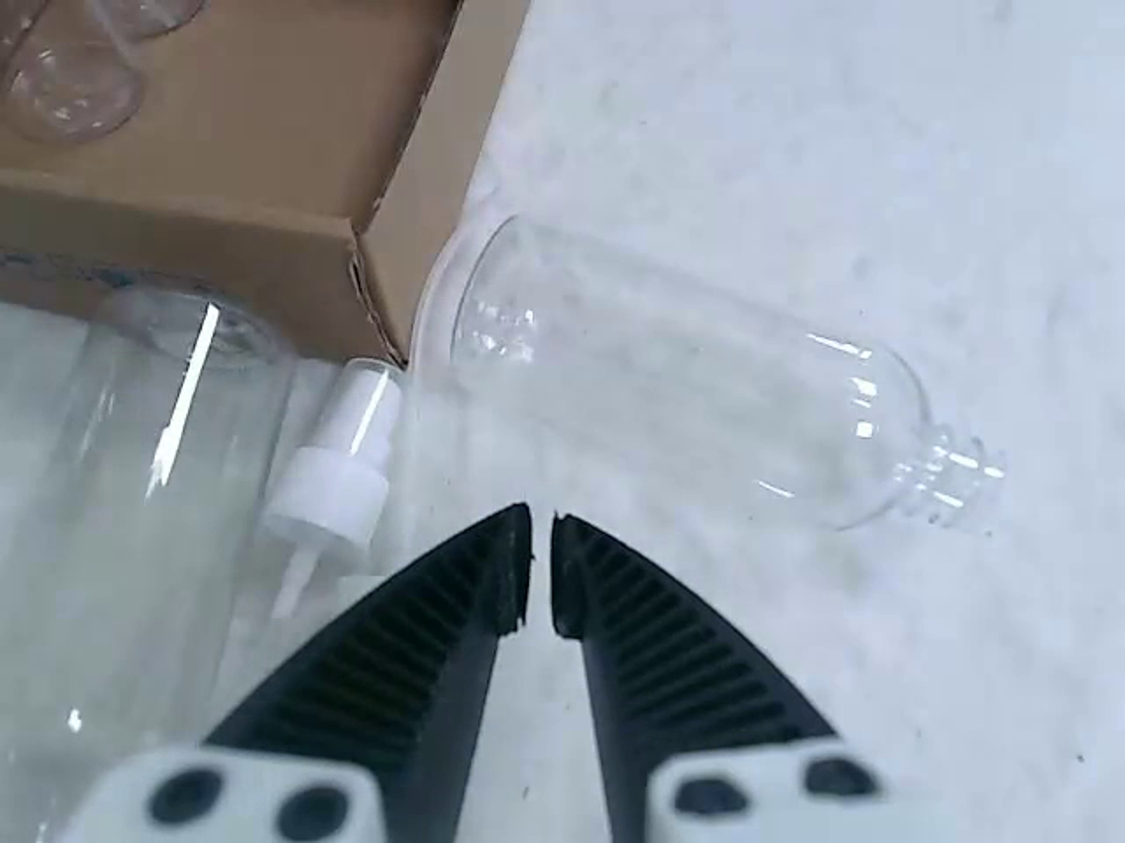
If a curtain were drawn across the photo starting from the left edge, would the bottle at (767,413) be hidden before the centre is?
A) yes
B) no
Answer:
B) no
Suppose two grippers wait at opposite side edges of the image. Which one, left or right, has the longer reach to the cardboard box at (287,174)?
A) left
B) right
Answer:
B) right
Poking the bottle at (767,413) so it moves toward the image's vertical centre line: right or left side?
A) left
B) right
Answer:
B) right
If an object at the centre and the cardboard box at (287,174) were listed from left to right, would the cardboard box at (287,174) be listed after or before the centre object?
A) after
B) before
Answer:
B) before
